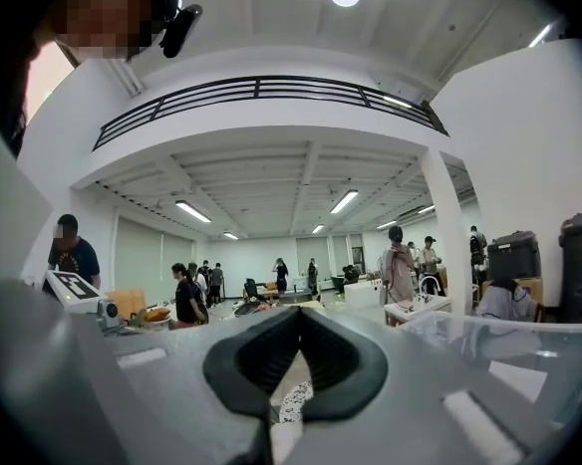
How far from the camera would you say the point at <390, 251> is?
The depth of the point at <390, 251> is 1.75 m.
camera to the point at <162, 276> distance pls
Along the camera's viewing axis, the point at <162, 276> is 3.73 m out.
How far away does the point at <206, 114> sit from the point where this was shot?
In this image, the depth of the point at <206, 114> is roughly 1.23 m.
